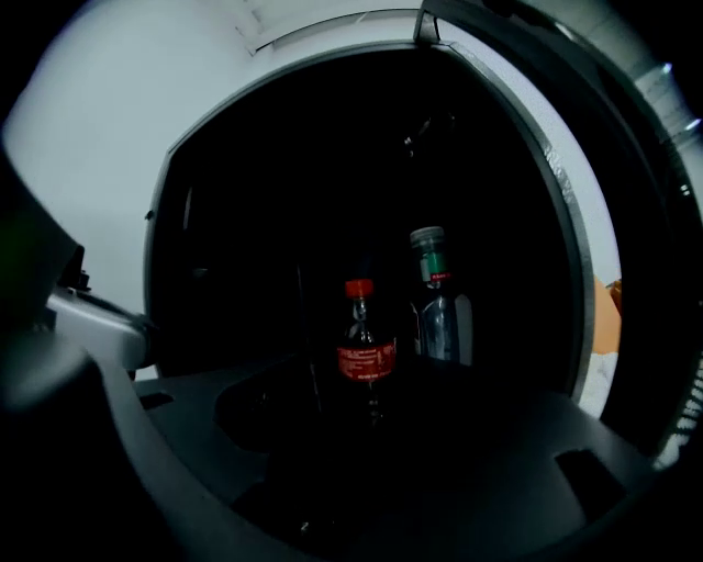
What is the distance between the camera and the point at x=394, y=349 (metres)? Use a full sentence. The camera sees the point at x=394, y=349 at a depth of 0.146 metres.
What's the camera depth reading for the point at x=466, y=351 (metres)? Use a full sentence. Relative to the camera, the point at x=466, y=351 sits at a depth of 0.143 metres.
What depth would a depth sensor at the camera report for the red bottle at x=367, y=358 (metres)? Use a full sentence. The red bottle at x=367, y=358 appears at a camera distance of 0.134 metres.
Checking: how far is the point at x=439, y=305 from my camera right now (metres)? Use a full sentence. The point at x=439, y=305 sits 0.155 metres from the camera.
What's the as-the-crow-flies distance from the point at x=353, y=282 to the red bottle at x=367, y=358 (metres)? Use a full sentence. In the real scene, the point at x=353, y=282 and the red bottle at x=367, y=358 are separated by 0.071 metres, point to point.
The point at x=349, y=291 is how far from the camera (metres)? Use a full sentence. Seen from the camera, the point at x=349, y=291 lies at a depth of 0.160 metres.
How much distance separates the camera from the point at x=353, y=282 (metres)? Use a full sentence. The range from the camera to the point at x=353, y=282 is 0.160 metres.
